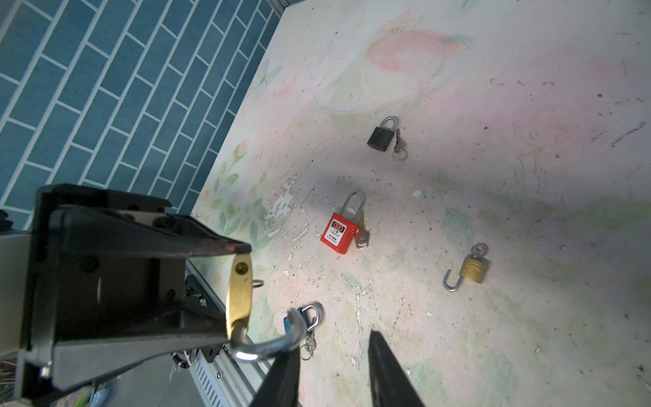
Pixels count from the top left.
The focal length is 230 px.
Question: Which is the more distant of the surface at <148, 336> and the surface at <338, 325>?
Answer: the surface at <338, 325>

Question: What's the depth to the surface at <446, 237>?
Answer: around 0.267 meters

Question: Depth of the surface at <592, 196> from the viewer?
Answer: around 0.210 meters

Question: I need the actual distance from the surface at <592, 196> to the surface at <446, 237>, not the on-screen one.
Answer: around 0.127 meters

